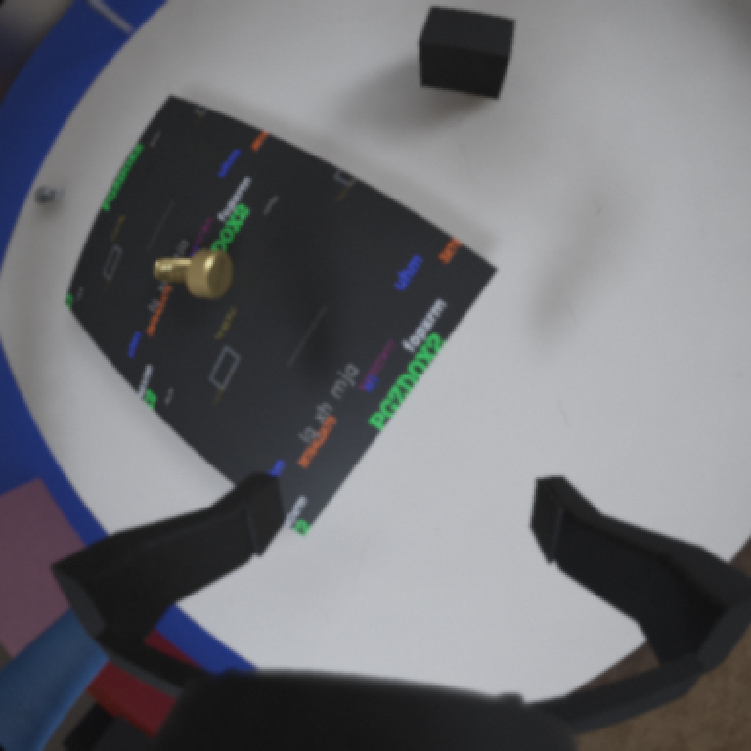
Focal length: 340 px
If you want to line up with the book located at (288, 306), is it a left or a right move?
Left.
Relative to my fingertips, how far to the side is the block located at (466, 51)?
1.1 inches to the right.
In the direction the gripper is pointing, how far off is the book located at (288, 306)?
2.0 inches.
find the forward offset of the bolt located at (202, 272) from the fingertips along the approach axis
1.1 inches.
Let me know the depth of the block located at (466, 51).
4.4 inches.
The bolt located at (202, 272) — how much sideways and how much up or down to line up?
3.6 inches to the left, then 3.3 inches up.
In the wrist camera's image, what's the vertical gap between the book located at (288, 306) and the gripper's pointing direction?
2.7 inches up.
How far must I translate sideways so my jaws align with the surface at (503, 108)?
2.0 inches to the right.
